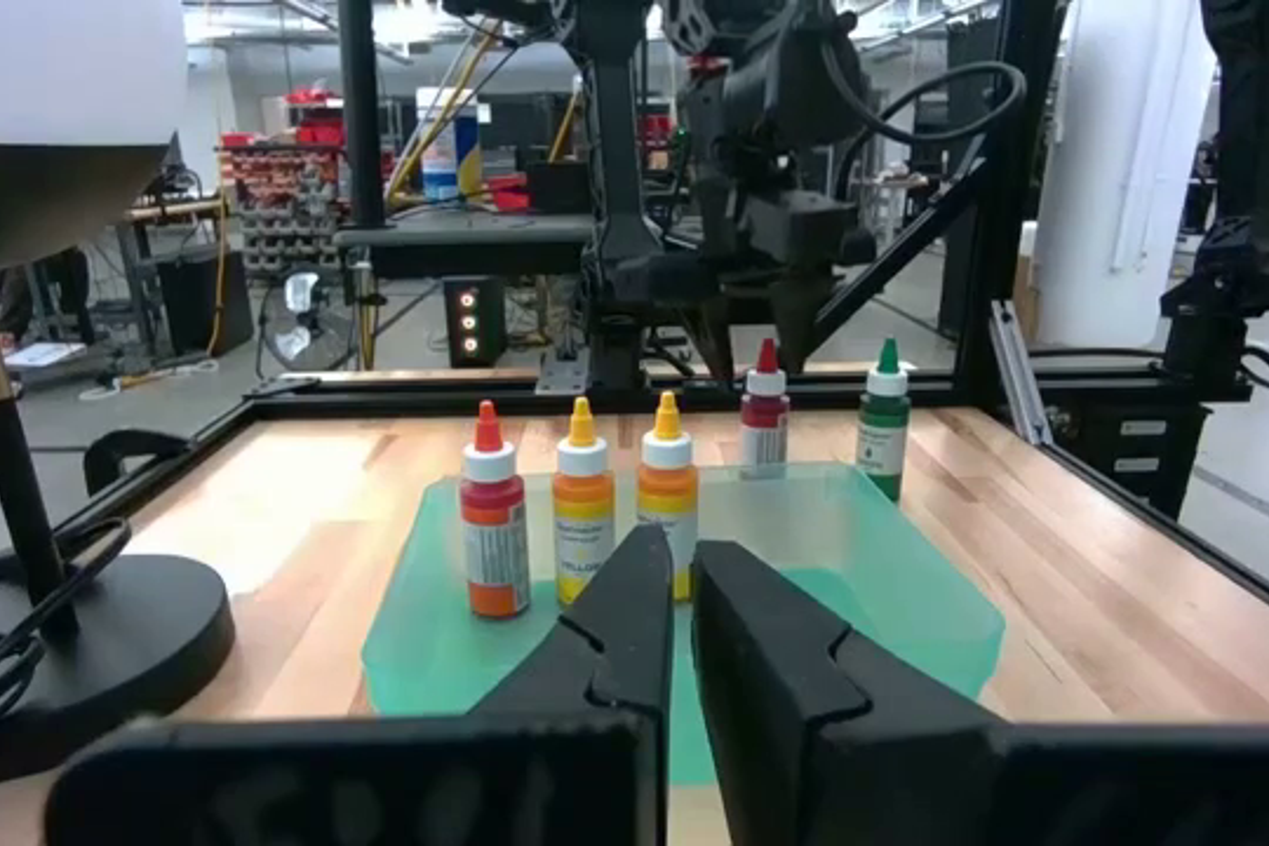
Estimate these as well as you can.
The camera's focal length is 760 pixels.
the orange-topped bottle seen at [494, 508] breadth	3.4 cm.
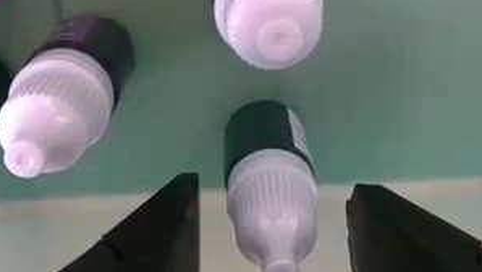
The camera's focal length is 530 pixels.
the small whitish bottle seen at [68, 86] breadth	1.7 cm.
